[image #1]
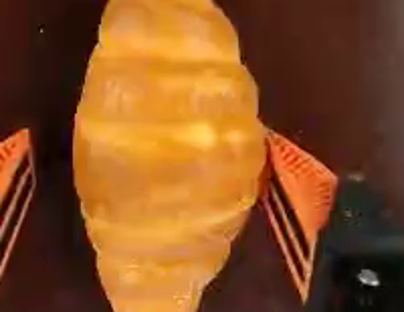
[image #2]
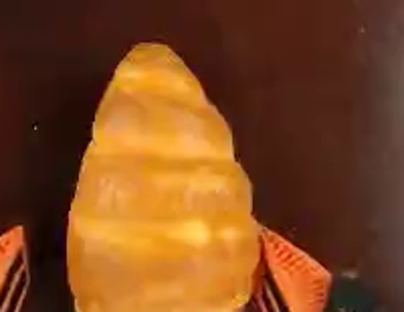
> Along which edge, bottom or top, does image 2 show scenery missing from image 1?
top
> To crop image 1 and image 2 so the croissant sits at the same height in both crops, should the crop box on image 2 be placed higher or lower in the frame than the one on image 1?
lower
